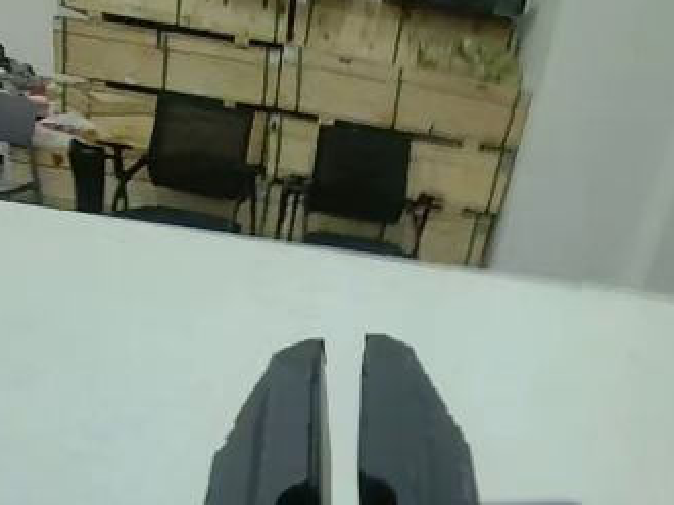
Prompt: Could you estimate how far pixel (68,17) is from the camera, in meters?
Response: 2.969

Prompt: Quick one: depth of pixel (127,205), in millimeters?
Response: 2660

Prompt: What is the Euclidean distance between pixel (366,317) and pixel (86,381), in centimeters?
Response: 22.0

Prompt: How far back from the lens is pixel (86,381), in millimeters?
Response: 264

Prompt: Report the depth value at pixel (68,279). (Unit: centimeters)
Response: 41.9

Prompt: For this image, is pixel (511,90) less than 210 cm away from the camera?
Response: Nope

